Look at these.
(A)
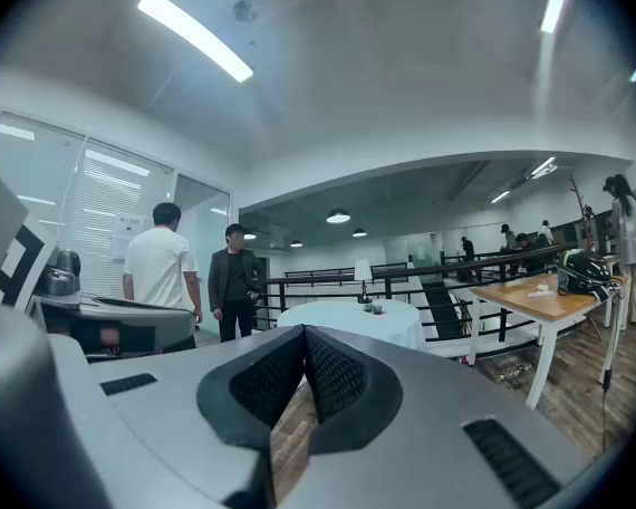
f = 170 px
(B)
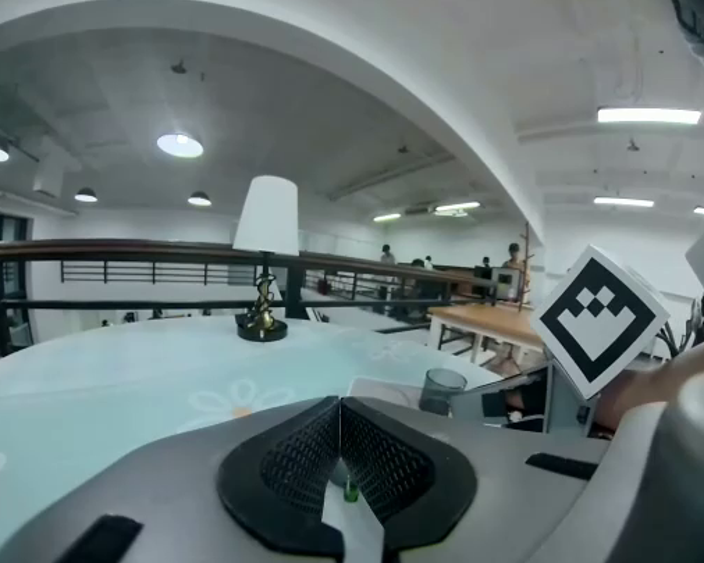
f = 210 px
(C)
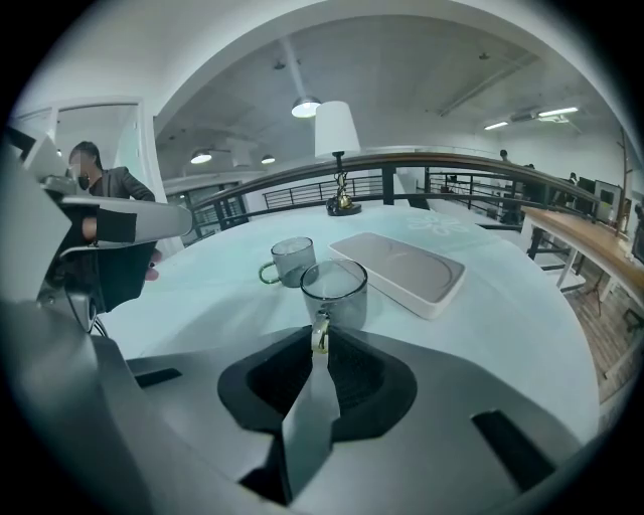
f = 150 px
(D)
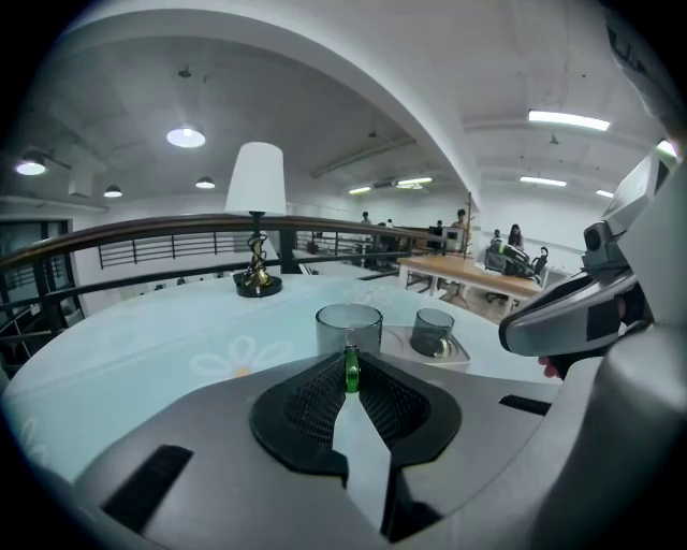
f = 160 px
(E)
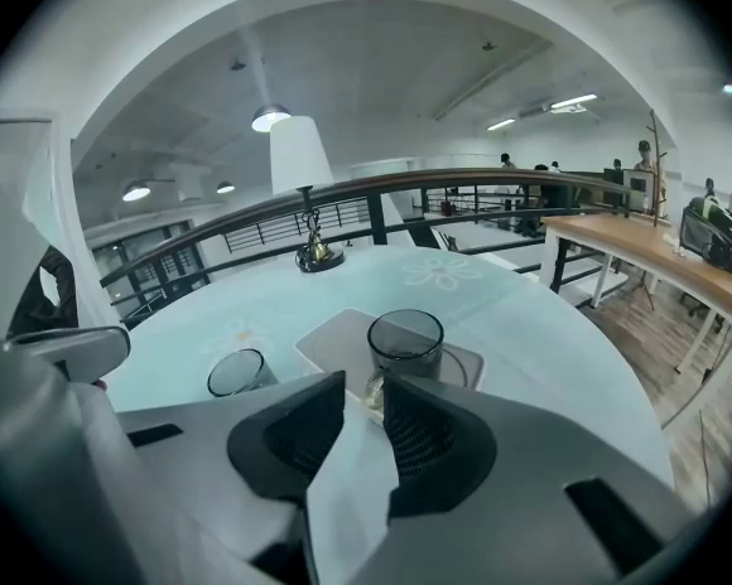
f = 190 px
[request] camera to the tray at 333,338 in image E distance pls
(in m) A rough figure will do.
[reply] 0.2 m
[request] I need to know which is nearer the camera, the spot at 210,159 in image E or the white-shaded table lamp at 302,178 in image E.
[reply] the white-shaded table lamp at 302,178 in image E
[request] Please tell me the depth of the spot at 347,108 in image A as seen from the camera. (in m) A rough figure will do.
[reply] 1.9 m
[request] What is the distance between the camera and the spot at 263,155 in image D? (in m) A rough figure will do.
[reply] 0.3 m
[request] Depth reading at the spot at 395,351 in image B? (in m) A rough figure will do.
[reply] 0.5 m
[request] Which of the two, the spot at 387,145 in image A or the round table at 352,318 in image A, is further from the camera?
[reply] the spot at 387,145 in image A
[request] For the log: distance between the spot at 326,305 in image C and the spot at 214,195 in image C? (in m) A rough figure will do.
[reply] 1.4 m
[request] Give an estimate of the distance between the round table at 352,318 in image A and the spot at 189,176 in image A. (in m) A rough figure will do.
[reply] 2.4 m
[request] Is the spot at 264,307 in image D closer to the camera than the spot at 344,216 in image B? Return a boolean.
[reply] true
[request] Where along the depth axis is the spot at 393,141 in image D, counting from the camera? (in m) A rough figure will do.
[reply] 3.0 m
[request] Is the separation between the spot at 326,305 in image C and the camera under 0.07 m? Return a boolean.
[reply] false
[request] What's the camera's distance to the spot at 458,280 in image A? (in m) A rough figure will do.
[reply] 4.6 m
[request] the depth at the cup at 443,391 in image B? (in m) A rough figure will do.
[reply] 0.2 m
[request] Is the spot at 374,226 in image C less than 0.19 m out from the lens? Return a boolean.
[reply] false
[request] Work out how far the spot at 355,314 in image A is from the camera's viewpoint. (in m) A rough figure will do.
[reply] 1.2 m
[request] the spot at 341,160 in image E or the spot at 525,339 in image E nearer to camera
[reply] the spot at 525,339 in image E
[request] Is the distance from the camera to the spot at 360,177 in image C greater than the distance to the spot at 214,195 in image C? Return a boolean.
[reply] true
